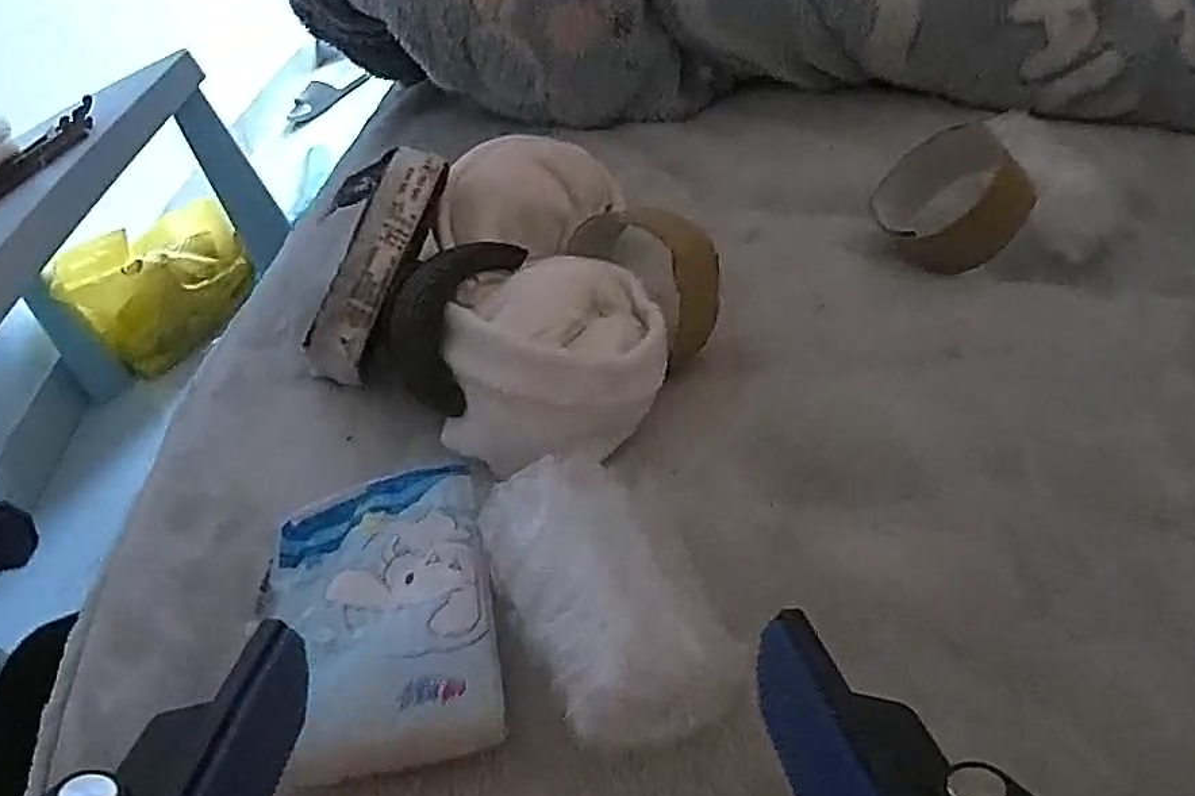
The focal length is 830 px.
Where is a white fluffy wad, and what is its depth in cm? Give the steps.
Position in the image: (598, 615)
Edge pixels: (530, 647), (688, 557)
Apparent size = sqrt((688 - 530)^2 + (647 - 557)^2) = 182 px
True size ≈ 3.5 cm
Depth = focal length * true size / apparent size = 830 * 3.5 / 182 = 16.0 cm
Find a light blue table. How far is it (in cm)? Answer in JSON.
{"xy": [102, 146], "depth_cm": 70.7}
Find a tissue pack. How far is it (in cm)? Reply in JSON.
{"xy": [398, 631], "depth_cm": 16.5}
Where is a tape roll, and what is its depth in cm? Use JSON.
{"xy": [952, 199], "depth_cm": 23.4}
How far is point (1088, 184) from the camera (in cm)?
20.9
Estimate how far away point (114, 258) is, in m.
1.22
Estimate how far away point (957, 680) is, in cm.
14.3
